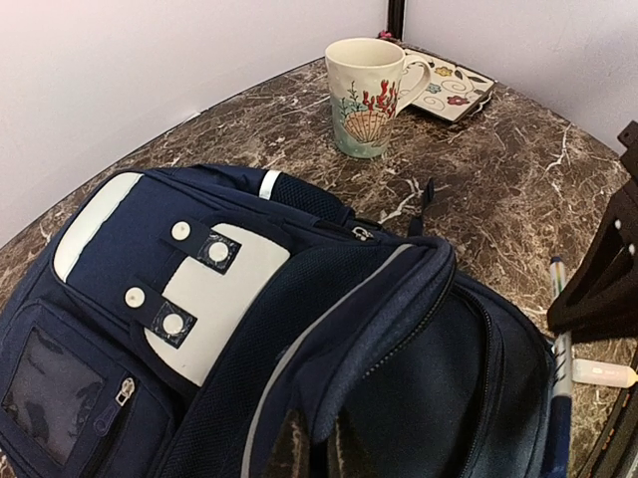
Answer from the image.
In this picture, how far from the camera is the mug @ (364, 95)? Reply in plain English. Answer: 0.355 meters or so.
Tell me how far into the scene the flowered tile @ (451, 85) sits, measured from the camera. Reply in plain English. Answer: Depth: 0.541 meters.
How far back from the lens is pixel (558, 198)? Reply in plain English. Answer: I'd estimate 0.380 meters.
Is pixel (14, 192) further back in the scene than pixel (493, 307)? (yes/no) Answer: Yes
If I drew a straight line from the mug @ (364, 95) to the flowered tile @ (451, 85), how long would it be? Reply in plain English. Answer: ~0.294 meters
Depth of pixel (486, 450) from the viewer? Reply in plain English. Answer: That's 0.148 meters.
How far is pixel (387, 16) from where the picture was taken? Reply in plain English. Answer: Maybe 0.732 meters.
